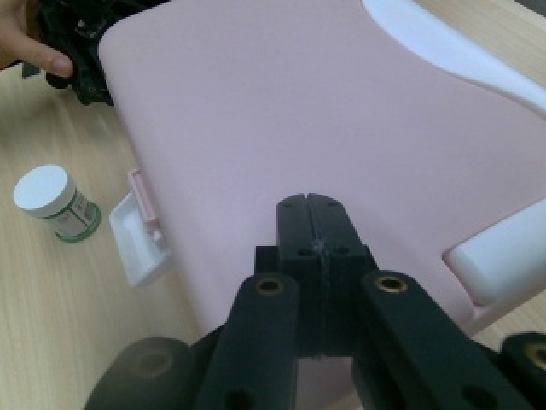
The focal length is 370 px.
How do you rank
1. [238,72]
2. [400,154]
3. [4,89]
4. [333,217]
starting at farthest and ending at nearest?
1. [4,89]
2. [238,72]
3. [400,154]
4. [333,217]

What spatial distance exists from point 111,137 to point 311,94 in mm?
288

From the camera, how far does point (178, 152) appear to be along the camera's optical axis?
0.13 meters

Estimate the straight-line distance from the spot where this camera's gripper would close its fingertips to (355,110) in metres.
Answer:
0.05

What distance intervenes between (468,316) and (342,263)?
3.9 cm

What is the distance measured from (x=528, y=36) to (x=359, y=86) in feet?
1.18

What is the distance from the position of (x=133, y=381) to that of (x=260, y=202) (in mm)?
66

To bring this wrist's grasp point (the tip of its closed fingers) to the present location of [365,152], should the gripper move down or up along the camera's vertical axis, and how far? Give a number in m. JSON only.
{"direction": "up", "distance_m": 0.023}

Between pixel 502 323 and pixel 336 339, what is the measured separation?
21.8cm

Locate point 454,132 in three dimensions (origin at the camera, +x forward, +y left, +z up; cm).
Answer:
(11.3, -5.6, 2.2)

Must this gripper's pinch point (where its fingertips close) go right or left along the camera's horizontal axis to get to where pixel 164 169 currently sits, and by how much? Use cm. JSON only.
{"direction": "left", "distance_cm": 4.7}

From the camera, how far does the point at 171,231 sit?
114mm

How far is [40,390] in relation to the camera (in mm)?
246

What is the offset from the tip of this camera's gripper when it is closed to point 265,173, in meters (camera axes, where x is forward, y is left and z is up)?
(0.007, 0.012, 0.017)

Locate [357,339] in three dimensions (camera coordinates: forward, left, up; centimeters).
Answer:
(7.6, -1.7, -2.7)

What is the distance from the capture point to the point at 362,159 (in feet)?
0.38

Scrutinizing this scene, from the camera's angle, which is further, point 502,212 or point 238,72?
point 238,72

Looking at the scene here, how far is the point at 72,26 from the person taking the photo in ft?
1.04

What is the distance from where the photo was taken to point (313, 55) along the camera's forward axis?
0.528ft

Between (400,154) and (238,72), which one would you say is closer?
(400,154)

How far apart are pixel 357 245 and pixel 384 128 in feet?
0.19

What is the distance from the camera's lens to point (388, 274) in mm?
71

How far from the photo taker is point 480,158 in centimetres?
10.4

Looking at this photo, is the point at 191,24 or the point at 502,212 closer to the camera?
the point at 502,212

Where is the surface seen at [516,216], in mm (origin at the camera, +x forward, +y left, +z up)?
(112, -74, -3)

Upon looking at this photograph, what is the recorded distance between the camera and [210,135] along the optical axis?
0.14 m

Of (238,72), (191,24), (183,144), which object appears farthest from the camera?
(191,24)
